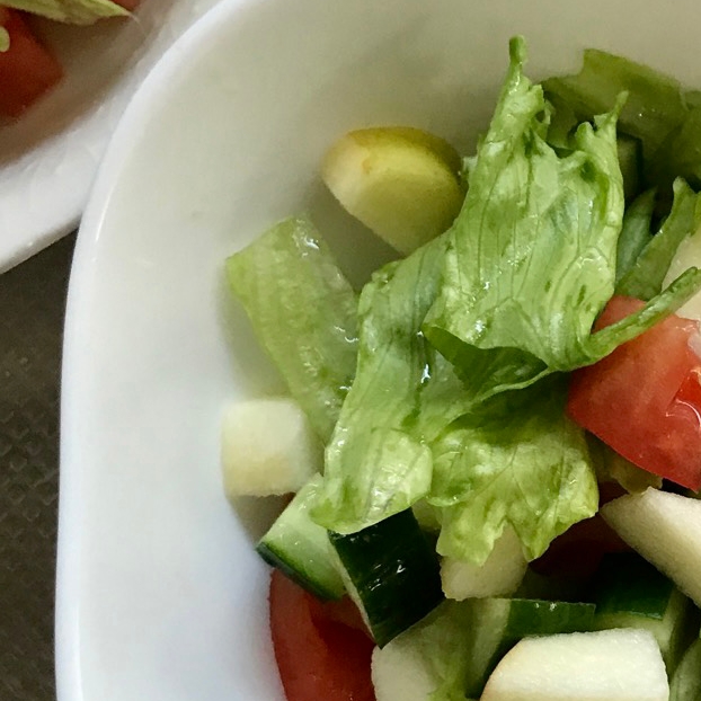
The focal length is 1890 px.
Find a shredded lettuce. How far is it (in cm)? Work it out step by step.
Location: (533, 236)
Endpoints: (516, 347), (521, 45)
Apparent span = sqrt((521 - 516)**2 + (347 - 45)**2) = 302 px
Real span ~ 4.2 cm
Depth = focal length * real span / apparent span = 1890 * 4.2 / 302 = 26.3 cm
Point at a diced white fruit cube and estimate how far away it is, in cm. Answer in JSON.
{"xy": [573, 700], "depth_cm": 25.2}
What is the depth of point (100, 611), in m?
0.258
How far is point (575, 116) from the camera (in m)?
0.276
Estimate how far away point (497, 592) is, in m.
0.268
